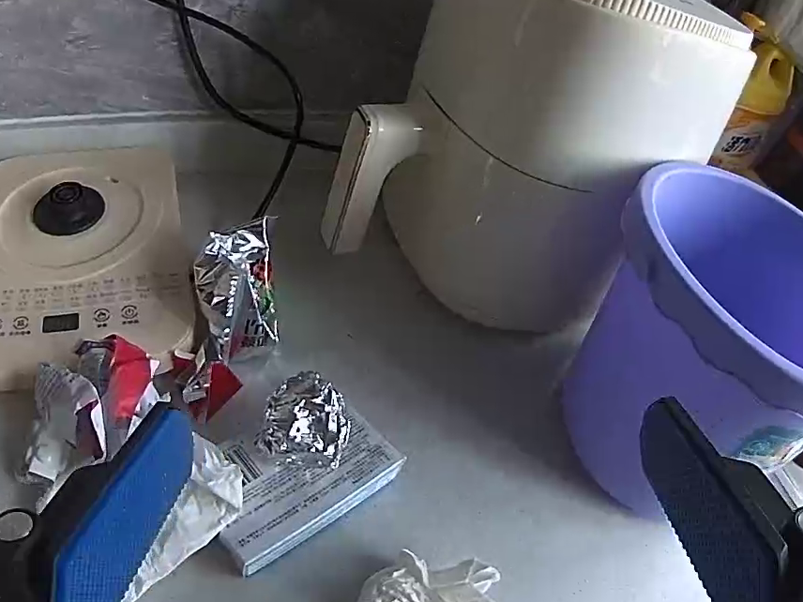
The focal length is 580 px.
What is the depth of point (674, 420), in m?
0.095
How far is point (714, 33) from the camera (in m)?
0.292
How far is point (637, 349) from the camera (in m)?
0.282
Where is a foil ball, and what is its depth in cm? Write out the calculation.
Position in the image: (304, 420)
Edges: (266, 404), (353, 432)
Apparent size = √((353 − 266)² + (432 − 404)²) = 91 px
True size ≈ 4.4 cm
Distance from the camera = focal length × true size ÷ apparent size = 580 × 4.4 ÷ 91 = 28.0 cm
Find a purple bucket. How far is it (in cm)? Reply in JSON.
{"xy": [656, 356], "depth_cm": 26.8}
